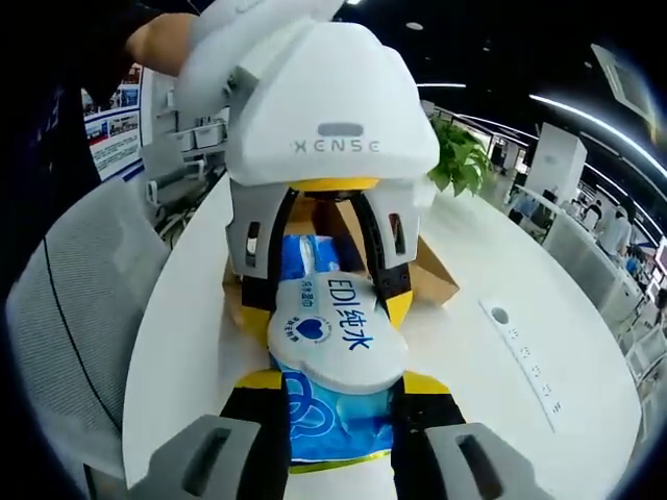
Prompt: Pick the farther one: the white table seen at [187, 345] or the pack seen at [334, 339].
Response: white table

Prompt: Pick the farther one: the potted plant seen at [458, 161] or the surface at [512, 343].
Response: potted plant seen at [458, 161]

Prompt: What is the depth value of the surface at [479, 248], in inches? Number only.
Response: 19.8

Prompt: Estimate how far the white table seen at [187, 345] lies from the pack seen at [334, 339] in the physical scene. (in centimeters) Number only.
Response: 23.9

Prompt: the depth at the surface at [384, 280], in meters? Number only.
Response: 0.137

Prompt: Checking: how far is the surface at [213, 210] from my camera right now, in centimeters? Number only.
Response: 49.4

